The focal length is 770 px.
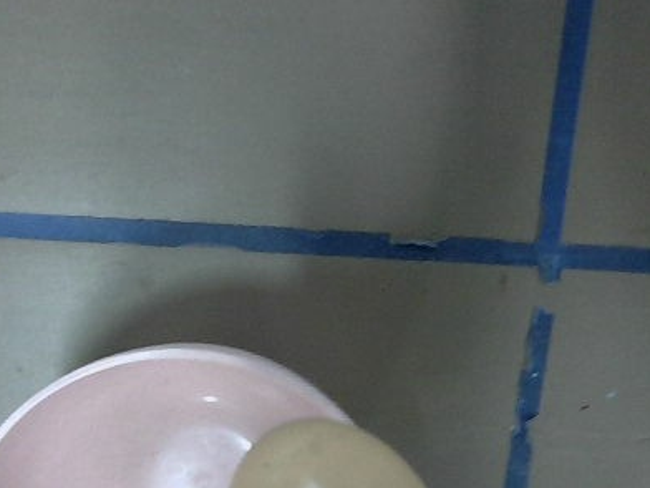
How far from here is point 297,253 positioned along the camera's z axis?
0.302 m

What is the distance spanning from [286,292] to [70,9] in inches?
5.22

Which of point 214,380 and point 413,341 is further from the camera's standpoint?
point 413,341

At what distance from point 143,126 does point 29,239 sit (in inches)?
2.49

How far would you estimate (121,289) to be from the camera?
0.300m

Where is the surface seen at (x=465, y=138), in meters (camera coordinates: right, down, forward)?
(0.053, -0.040, 0.300)

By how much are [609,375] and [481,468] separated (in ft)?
0.209

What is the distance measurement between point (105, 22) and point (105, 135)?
0.041m

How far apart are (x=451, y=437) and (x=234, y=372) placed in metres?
0.102

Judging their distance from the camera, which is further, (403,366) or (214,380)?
(403,366)

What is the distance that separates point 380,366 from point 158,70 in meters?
0.143

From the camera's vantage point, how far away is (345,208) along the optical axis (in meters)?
0.301

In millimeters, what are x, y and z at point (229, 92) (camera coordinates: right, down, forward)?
(-36, -57, 292)

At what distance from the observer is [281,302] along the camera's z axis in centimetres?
30.5

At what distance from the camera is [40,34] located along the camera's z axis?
0.937ft

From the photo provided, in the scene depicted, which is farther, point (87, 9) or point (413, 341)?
point (413, 341)

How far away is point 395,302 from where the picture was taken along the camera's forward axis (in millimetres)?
307

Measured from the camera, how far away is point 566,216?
12.05 inches

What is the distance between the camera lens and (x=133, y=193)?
0.295 meters

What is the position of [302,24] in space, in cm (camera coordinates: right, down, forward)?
(-0.9, -8.0, 29.1)

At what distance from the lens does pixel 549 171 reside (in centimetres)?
30.3
